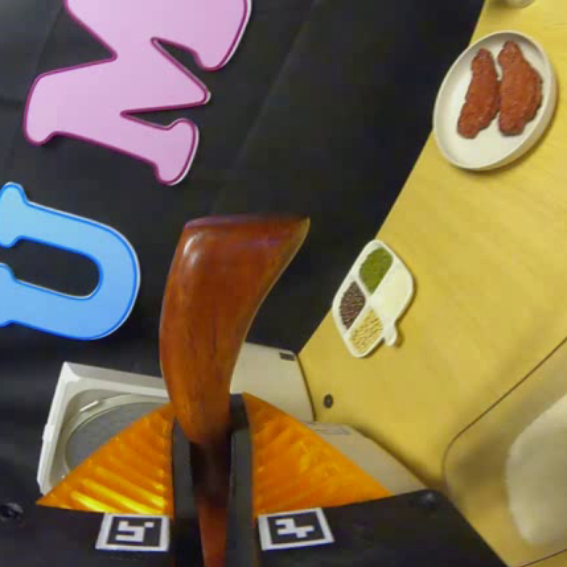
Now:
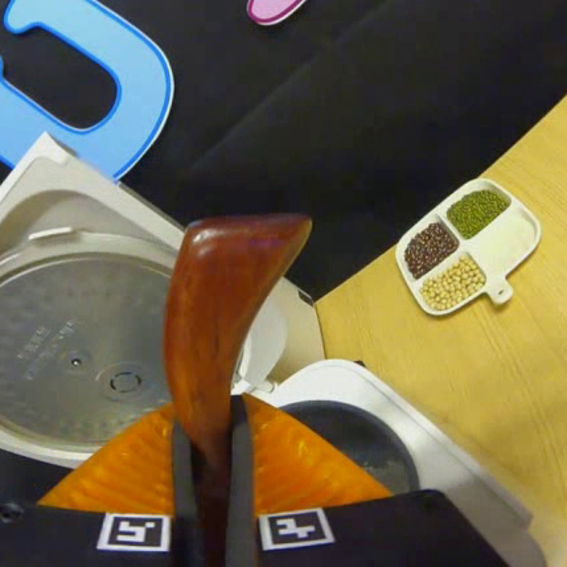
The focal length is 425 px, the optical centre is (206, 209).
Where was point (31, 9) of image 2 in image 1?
[10, 228]
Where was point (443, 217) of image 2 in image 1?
[356, 276]
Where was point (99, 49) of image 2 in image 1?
[73, 243]
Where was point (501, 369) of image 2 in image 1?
[406, 388]
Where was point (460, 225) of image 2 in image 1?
[366, 282]
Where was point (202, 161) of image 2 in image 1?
hidden
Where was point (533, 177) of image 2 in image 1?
[410, 228]
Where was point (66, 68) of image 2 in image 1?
[56, 261]
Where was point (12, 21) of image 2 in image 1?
[1, 239]
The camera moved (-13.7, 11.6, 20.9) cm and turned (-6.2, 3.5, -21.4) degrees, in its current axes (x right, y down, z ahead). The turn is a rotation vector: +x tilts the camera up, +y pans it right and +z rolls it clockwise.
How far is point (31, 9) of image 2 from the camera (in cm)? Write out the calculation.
In image 1: (10, 228)
Lens distortion: too large to triangulate
Estimated depth ≈ 47.4 cm
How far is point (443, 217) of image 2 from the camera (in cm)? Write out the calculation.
In image 1: (356, 276)
Lens distortion: too large to triangulate
Estimated depth ≈ 46.4 cm
